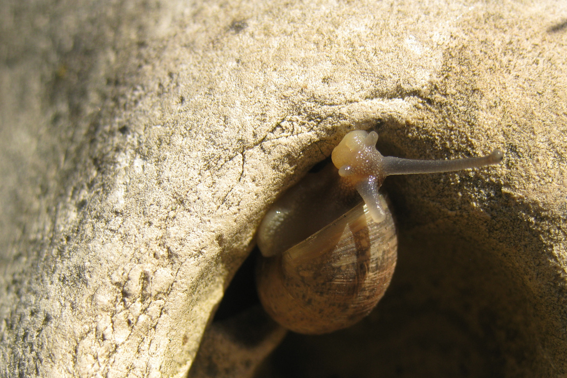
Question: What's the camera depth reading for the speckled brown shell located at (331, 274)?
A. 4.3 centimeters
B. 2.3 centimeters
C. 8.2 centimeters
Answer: C.

